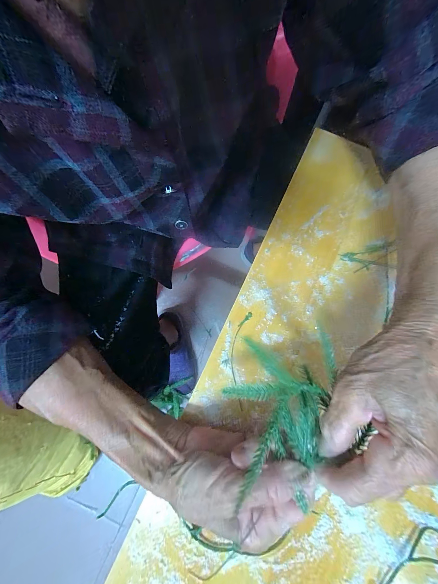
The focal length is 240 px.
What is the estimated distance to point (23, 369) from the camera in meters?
0.21

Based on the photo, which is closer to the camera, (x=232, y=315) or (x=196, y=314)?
(x=232, y=315)

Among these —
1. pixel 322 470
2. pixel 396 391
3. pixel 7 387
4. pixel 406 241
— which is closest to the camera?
pixel 396 391

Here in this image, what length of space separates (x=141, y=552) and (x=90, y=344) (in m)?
0.20

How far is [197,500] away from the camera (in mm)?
164

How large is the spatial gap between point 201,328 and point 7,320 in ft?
1.83

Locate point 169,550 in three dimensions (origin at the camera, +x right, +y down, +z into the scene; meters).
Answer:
(-0.045, 0.235, 0.219)

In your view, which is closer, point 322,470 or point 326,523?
point 322,470

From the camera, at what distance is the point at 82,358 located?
242 mm

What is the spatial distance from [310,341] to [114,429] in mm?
207

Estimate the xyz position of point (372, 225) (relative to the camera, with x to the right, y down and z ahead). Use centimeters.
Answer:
(18.7, -8.1, 29.3)

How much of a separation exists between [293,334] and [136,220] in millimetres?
240

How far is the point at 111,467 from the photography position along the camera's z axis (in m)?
0.67

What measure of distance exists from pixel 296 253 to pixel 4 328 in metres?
0.30

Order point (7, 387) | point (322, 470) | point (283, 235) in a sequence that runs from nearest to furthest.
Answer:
point (322, 470) → point (7, 387) → point (283, 235)

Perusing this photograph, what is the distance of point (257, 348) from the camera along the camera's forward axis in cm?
25.7

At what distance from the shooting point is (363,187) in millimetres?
303

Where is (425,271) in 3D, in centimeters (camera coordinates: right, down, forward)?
(13.7, -1.3, 16.0)

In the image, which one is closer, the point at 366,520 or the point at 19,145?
the point at 19,145

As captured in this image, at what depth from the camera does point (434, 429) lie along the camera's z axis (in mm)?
125

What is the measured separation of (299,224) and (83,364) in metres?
0.28

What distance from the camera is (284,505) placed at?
0.17 meters

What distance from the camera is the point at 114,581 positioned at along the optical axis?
0.701 ft
